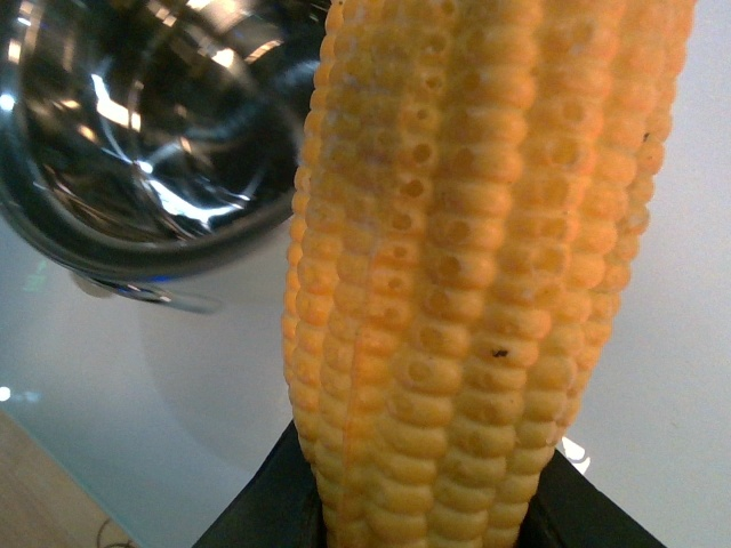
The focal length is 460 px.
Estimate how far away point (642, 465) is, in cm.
24.4
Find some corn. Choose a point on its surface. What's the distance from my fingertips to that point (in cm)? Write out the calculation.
Where the fingertips would meet: at (401, 381), depth: about 10.0 cm
Corn: at (486, 136), depth: about 5.5 cm
Ahead = object depth - fingertip depth = 5.5 - 10.0 = -4.5 cm
Right of the fingertips: about 0.7 cm
Down from the fingertips: about -4.0 cm
Distance = sqrt(ahead^2 + right^2 + down^2) = sqrt((-4.5)^2 + 0.7^2 + (-4.0)^2) = 6.1 cm
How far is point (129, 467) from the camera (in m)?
0.323
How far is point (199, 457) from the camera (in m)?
0.309
